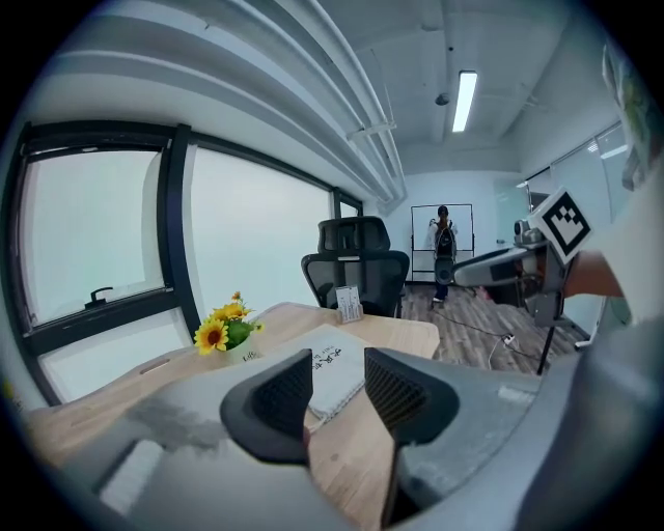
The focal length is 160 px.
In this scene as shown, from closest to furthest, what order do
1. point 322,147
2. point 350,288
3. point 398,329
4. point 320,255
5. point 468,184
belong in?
point 398,329 → point 350,288 → point 320,255 → point 322,147 → point 468,184

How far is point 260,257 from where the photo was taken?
3.543ft

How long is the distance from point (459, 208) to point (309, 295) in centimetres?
297.3

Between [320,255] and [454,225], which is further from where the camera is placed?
[454,225]

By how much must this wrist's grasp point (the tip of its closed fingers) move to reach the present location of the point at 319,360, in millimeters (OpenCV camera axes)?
(-55, 199, 284)

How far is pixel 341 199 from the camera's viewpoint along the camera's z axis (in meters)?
2.047

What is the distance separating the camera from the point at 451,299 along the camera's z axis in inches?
89.56

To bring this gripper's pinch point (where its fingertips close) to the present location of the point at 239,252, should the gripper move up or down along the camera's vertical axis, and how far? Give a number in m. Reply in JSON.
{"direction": "up", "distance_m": 0.161}

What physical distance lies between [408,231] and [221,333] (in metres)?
3.359

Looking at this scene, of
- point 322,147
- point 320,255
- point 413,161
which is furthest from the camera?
point 413,161

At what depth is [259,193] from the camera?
1038 mm

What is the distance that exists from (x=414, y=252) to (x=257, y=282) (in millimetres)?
2959

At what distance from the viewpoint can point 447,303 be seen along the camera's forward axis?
2.155 m

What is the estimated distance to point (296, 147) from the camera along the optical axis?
941 millimetres

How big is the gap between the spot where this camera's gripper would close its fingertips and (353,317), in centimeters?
51.7

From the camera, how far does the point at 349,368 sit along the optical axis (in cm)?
34.7

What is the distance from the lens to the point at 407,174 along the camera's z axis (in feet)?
9.235

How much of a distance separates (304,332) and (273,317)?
0.732 feet

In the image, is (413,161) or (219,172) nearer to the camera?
(219,172)

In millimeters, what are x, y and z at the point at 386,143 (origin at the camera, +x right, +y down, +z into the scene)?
(485, -1207, 1231)

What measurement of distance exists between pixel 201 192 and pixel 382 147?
1689 mm

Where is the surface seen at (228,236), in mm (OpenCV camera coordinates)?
(-674, -201, 863)

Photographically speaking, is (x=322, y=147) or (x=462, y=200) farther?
(x=462, y=200)

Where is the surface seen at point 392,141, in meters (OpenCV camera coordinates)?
(0.536, -1.207, 1.192)

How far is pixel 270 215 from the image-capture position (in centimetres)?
113.4

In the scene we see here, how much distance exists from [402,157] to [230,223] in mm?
3504

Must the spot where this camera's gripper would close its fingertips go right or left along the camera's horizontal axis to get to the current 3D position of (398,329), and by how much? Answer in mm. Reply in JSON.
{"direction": "right", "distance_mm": 216}
